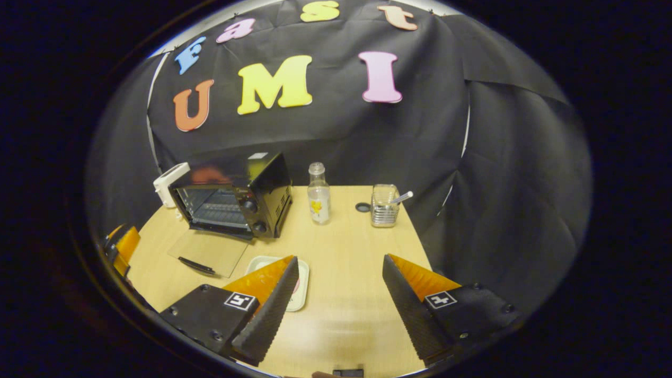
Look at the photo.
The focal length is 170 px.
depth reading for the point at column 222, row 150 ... 27.5 inches
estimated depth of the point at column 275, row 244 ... 16.8 inches
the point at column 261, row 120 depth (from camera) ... 25.4 inches
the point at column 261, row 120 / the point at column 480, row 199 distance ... 41.5 inches
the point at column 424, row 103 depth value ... 23.4 inches
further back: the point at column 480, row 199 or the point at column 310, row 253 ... the point at column 480, row 199
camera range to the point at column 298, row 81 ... 22.3 inches
